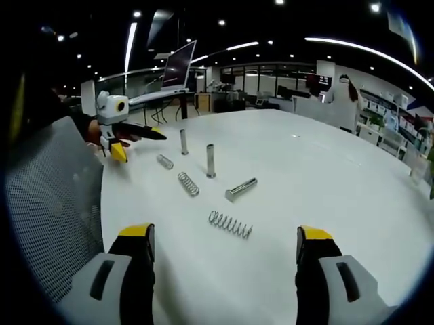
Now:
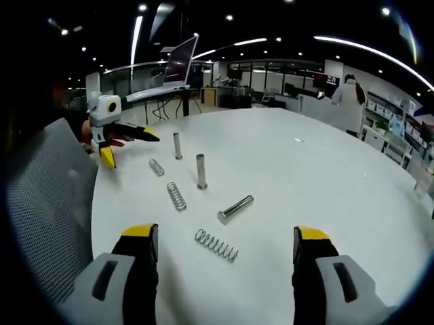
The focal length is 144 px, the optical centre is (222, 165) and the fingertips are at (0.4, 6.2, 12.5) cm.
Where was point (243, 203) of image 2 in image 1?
[248, 184]
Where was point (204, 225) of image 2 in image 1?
[216, 207]
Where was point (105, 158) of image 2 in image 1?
[116, 152]
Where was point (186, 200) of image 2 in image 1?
[198, 186]
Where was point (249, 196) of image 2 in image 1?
[253, 178]
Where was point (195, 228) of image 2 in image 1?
[208, 211]
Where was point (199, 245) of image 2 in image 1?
[213, 226]
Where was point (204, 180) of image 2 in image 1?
[213, 170]
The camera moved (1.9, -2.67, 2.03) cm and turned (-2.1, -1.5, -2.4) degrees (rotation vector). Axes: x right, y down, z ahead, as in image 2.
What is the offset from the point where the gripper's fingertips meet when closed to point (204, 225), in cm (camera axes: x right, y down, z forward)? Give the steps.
In image 1: (216, 207)
Lens distortion: too large to triangulate
Estimated depth ≈ 17.2 cm
Right of the camera ≈ -2.3 cm
Down from the camera ≈ 7.6 cm
From the fingertips = (right, down, depth) − fingertips = (-2.3, 7.6, 17.2) − (0.4, 6.2, 12.5) = (-2.7, 1.4, 4.7) cm
Is that point where the fingertips would close? no
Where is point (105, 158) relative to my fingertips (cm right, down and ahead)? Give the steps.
In image 1: (116, 152)
Lens distortion: too large to triangulate
Estimated depth ≈ 19.5 cm
Right of the camera ≈ -21.0 cm
Down from the camera ≈ -1.3 cm
From the fingertips = (right, down, depth) − fingertips = (-21.0, -1.3, 19.5) − (0.4, 6.2, 12.5) = (-21.4, -7.5, 7.0) cm
Is that point where the fingertips would close? no
